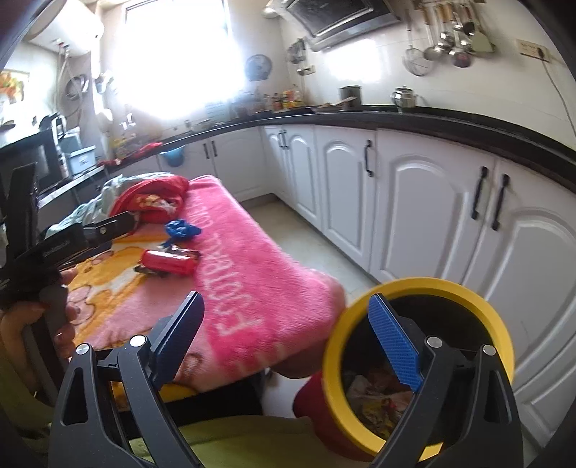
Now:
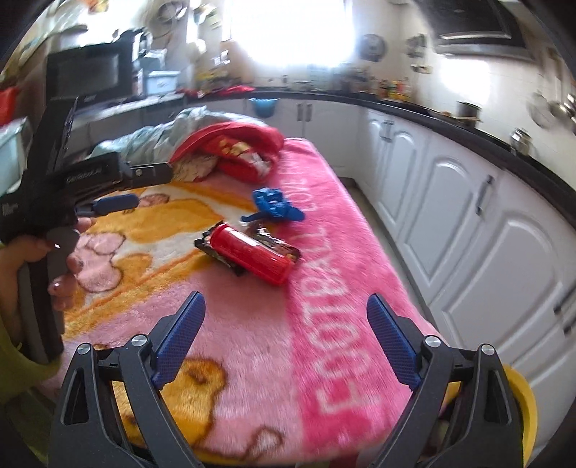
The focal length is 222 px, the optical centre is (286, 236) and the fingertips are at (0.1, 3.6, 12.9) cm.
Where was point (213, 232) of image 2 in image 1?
[142, 258]
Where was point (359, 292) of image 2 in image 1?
[241, 262]
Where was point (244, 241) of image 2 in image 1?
[162, 255]
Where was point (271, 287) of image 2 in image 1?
[184, 277]
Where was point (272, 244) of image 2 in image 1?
[181, 253]
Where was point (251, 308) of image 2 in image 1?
[174, 292]
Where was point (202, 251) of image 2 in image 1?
[140, 272]
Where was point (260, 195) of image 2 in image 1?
[169, 226]
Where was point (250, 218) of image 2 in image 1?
[166, 244]
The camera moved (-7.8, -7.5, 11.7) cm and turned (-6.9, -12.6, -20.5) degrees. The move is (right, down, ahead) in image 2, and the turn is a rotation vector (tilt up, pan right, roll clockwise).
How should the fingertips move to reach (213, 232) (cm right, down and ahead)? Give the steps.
In image 1: (142, 258)
Lens distortion: too large to triangulate
Depth by eye ~ 23.2 cm
Right of the camera ~ -8.0 cm
Down from the camera ~ -0.4 cm
Offset = (right, down, depth) - fingertips = (-8.0, -0.4, 23.2) - (0.1, 3.6, 12.9) = (-8.1, -4.0, 10.3) cm
Between the fingers? no
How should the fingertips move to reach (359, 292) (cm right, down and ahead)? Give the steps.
In image 1: (241, 262)
Lens distortion: too large to triangulate
Depth by eye ~ 22.7 cm
Right of the camera ~ 8.0 cm
Down from the camera ~ 6.2 cm
Offset = (right, down, depth) - fingertips = (8.0, 6.2, 22.7) - (0.1, 3.6, 12.9) = (7.9, 2.6, 9.8) cm
Between the fingers? no
